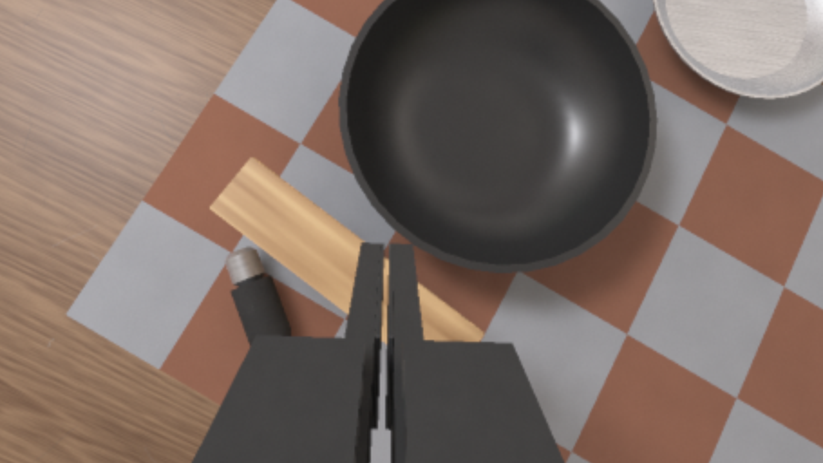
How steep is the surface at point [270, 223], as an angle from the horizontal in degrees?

0

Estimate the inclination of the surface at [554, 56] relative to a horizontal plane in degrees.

39

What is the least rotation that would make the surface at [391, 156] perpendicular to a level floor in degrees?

56

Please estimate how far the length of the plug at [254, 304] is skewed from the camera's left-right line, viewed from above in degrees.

68

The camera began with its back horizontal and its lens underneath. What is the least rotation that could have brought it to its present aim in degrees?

8

